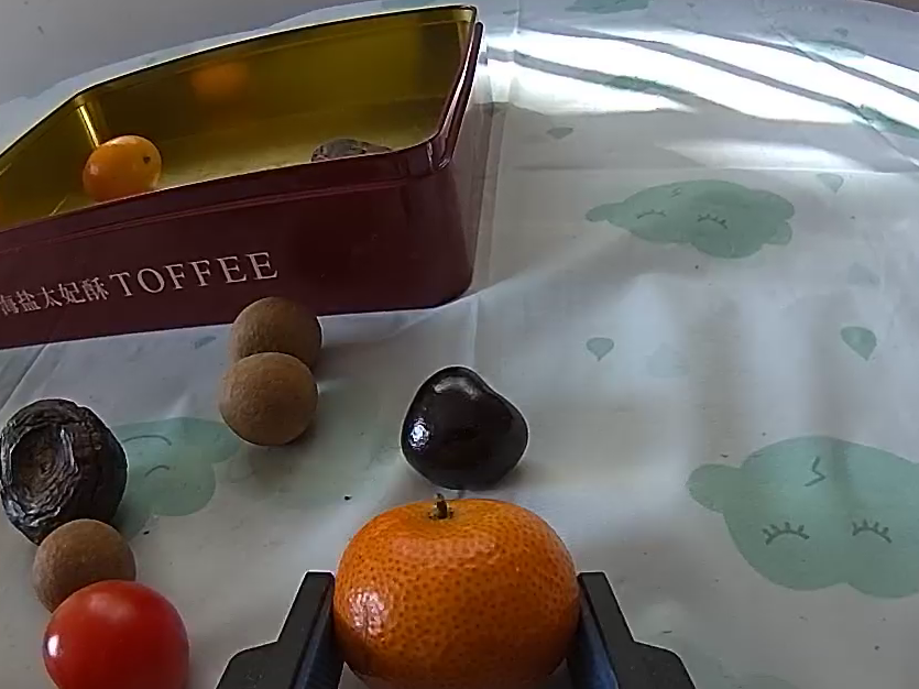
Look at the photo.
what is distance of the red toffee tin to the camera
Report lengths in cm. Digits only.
20.2

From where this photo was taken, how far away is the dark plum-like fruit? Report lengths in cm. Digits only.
14.4

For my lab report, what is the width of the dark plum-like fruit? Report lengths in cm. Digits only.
2.7

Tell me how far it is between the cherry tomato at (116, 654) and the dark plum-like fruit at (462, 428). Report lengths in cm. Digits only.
8.4

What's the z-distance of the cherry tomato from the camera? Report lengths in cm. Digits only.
11.1

